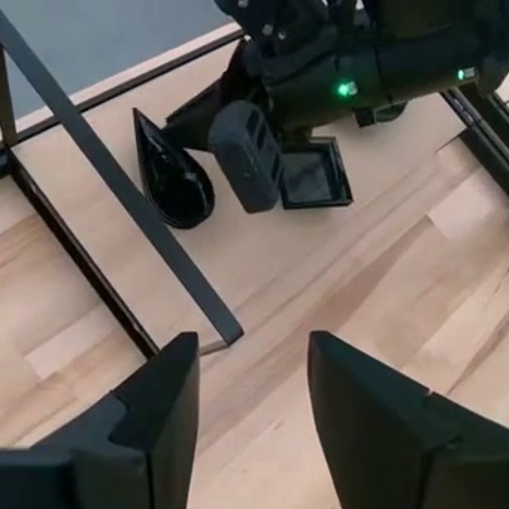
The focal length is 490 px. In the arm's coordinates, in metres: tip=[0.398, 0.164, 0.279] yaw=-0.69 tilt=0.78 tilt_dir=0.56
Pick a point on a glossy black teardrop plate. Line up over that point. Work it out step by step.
Glossy black teardrop plate: pixel (176, 185)
Going straight down, the gripper lands at: (113, 436)
Error right in the picture ≈ 0.025 m
Error up in the picture ≈ 0.175 m
Picture right, in the arm's axes = (cos(yaw), sin(yaw)) = (cos(-0.69), sin(-0.69)) = (0.771, -0.637)
Picture up, in the arm's axes = (-sin(yaw), cos(yaw)) = (0.637, 0.771)
Move = error right × picture right + error up × picture up = 0.025 × (0.771, -0.637) + 0.175 × (0.637, 0.771) = (0.131, 0.119) m
Target = tip + move = (0.398, 0.164) + (0.131, 0.119) = (0.529, 0.283) m
Length of the move = √(0.131² + 0.119²) = 0.177 m
Already lined up (within 0.02 m)? 0.177 ≥ 0.02, so no
